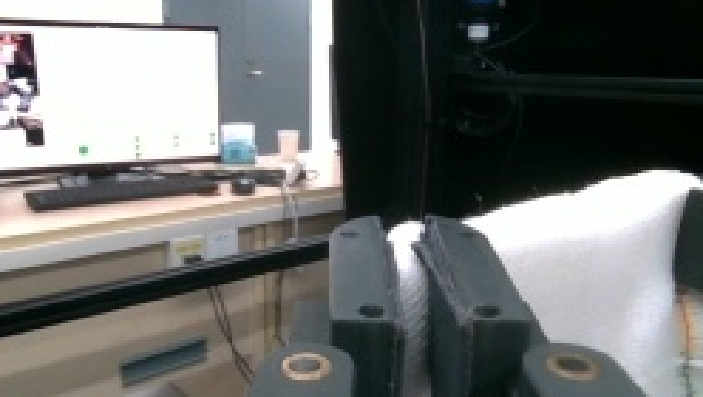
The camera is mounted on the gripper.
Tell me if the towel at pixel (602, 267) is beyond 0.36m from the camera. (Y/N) N
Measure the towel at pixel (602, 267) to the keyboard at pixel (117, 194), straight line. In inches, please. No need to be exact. 56in
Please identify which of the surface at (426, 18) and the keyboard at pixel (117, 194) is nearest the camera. the surface at (426, 18)
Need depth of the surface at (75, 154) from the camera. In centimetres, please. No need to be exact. 152cm
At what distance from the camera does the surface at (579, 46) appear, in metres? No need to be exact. 1.17m
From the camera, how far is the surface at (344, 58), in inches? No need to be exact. 50in
